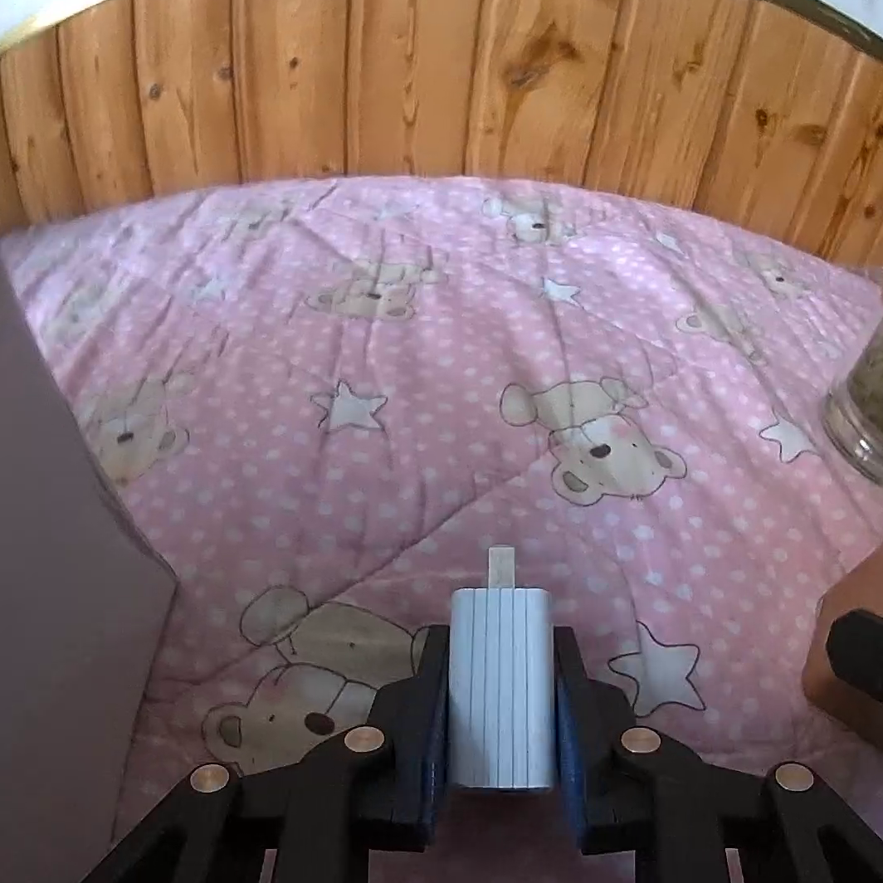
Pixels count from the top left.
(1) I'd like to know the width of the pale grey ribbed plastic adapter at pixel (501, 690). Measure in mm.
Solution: approx. 21 millimeters
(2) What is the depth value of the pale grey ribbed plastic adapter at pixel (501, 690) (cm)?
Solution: approx. 9.7 centimeters
